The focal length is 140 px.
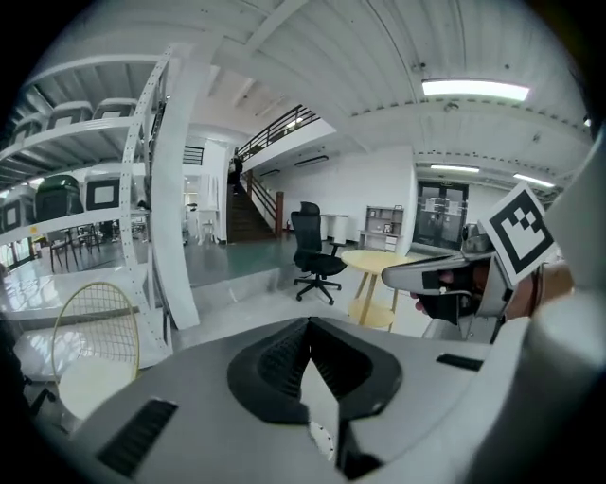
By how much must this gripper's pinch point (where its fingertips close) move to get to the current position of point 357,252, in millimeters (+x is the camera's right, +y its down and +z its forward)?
(411, -1, 1002)

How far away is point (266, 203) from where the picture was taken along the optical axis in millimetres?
4546

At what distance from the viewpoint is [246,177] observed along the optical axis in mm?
4992

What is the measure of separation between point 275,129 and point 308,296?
16.453ft

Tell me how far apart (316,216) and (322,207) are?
249.9cm

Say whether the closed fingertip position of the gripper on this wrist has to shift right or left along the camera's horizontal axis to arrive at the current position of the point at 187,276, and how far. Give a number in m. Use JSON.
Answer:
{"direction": "left", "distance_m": 0.953}

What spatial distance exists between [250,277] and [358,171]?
3.49 meters

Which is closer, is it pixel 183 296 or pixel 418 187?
pixel 183 296

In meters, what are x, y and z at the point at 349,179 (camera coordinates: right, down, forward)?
(1.175, -1.785, 3.488)

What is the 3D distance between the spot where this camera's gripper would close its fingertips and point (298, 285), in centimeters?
193.1

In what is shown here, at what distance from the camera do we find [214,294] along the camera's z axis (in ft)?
4.14

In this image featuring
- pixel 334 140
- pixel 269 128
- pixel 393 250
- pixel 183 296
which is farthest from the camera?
pixel 269 128

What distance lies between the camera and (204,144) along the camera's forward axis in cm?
445.1

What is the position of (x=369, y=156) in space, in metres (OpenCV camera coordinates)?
(1.589, -2.232, 3.022)

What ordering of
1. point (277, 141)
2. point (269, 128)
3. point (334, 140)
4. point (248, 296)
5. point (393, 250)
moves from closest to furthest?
point (248, 296) < point (393, 250) < point (334, 140) < point (277, 141) < point (269, 128)

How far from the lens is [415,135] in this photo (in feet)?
6.65

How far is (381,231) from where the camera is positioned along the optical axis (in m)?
3.15

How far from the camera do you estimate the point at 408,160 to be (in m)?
2.44

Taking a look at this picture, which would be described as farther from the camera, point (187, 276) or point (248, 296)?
point (248, 296)

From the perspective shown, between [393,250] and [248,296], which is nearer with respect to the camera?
[248,296]

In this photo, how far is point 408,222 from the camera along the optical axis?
290.4cm

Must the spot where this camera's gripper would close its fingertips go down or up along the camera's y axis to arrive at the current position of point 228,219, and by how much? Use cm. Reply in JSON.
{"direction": "up", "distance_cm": 63.0}

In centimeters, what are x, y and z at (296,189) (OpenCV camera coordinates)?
(-29.8, -200.9, 482.7)

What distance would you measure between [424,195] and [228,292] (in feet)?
19.91

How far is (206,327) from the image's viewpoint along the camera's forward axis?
102.1cm

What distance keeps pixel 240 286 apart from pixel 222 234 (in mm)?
1878

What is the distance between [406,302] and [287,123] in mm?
4865
